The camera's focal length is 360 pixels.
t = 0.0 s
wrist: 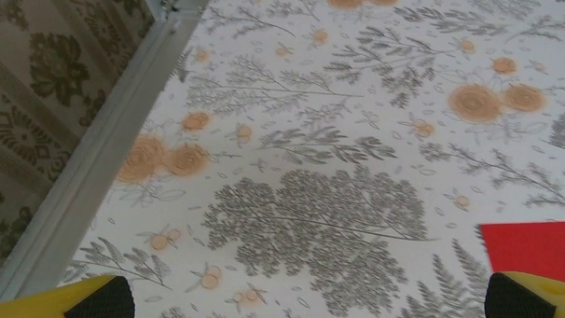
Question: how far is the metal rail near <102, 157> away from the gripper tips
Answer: The metal rail near <102, 157> lies roughly 28 cm from the fingertips.

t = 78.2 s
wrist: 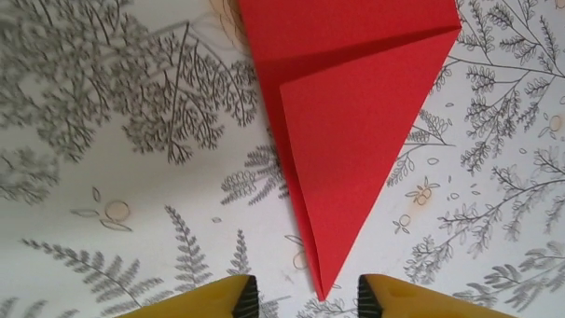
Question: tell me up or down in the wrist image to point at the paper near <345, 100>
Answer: In my own camera frame, to point at the paper near <345, 100> I have to go up.

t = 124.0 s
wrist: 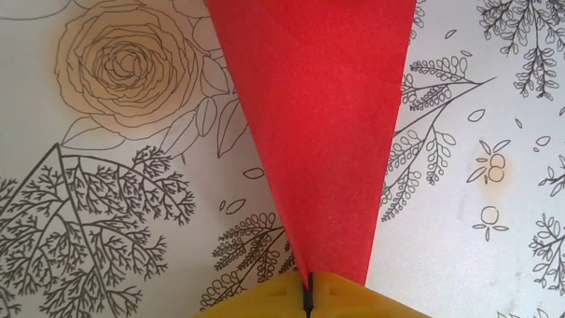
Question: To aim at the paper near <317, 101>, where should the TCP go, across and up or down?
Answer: You point straight at the paper near <317, 101> after moving 0 cm to the right and 4 cm up.

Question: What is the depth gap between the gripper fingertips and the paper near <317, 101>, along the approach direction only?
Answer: Counting only the direction the gripper points, the paper near <317, 101> is ahead of the jaw tips by 3 cm.

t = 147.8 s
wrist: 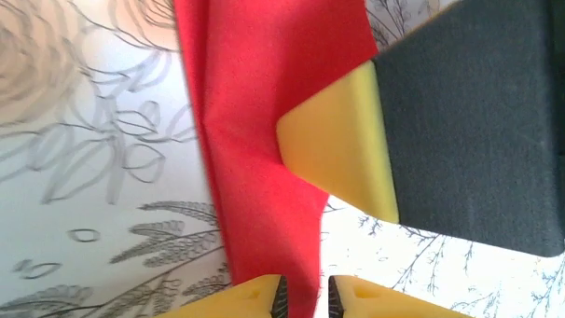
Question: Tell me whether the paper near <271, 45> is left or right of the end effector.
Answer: To bring the tool in line with the paper near <271, 45>, nudge it left.

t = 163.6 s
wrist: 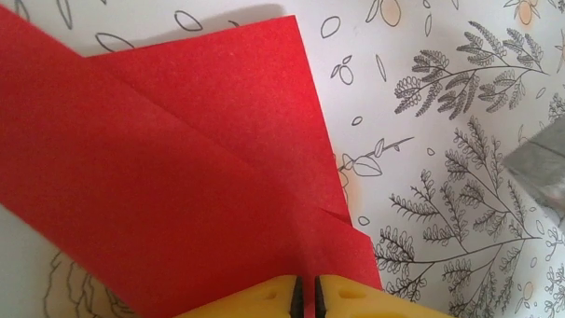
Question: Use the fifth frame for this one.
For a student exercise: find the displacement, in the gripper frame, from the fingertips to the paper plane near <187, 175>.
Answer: Along the gripper's own axes, the paper plane near <187, 175> is offset from the fingertips by 3 cm to the left, 3 cm up and 0 cm back.

